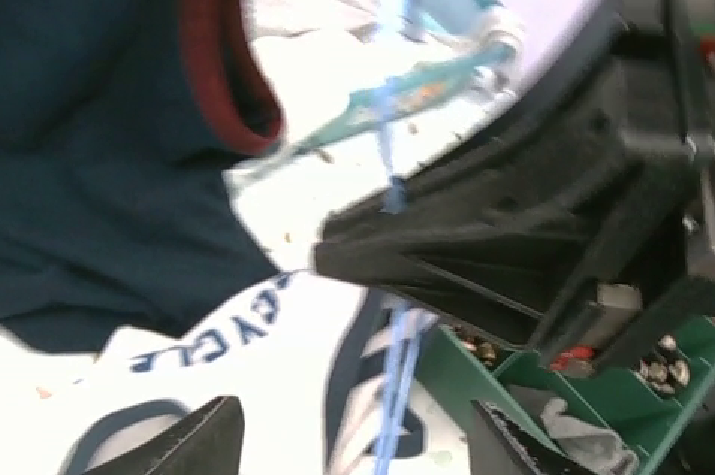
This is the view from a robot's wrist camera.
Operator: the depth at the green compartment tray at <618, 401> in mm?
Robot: approx. 468 millimeters
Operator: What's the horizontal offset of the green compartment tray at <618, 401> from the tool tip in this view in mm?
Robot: right: 196 millimeters
